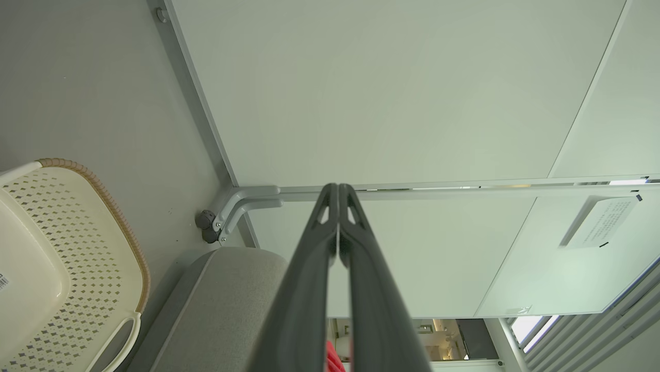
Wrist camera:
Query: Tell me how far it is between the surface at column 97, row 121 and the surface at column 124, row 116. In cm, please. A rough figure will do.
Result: Roughly 7 centimetres.
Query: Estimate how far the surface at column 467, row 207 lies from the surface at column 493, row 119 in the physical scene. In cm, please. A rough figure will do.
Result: 37 centimetres or so.
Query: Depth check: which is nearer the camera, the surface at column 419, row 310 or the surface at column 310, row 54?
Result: The surface at column 310, row 54.
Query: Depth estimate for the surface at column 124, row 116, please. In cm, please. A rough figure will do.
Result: The camera is 57 centimetres from the surface at column 124, row 116.
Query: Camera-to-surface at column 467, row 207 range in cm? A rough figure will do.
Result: 98 centimetres from the camera.
